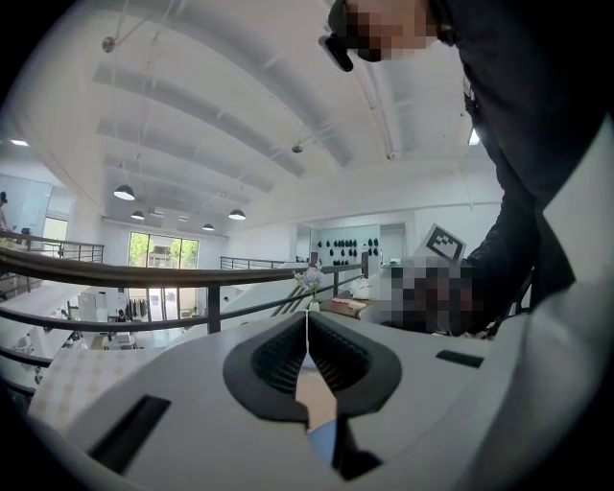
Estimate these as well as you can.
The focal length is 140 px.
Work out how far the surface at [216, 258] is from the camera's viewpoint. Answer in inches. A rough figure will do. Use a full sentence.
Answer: The camera is separated from the surface at [216, 258] by 255 in.
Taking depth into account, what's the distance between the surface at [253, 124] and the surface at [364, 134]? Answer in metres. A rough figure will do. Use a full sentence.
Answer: Going straight from the surface at [253, 124] to the surface at [364, 134] covers 2.31 m.
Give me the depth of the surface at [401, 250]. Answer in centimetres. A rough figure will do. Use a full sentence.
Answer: The surface at [401, 250] sits 496 cm from the camera.
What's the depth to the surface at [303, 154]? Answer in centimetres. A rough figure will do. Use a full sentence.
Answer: From where the picture was taken, the surface at [303, 154] is about 342 cm away.
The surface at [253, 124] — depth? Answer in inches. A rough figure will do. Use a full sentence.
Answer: From the lens, the surface at [253, 124] is about 96 in away.
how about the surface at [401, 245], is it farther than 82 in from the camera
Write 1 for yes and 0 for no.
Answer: 1
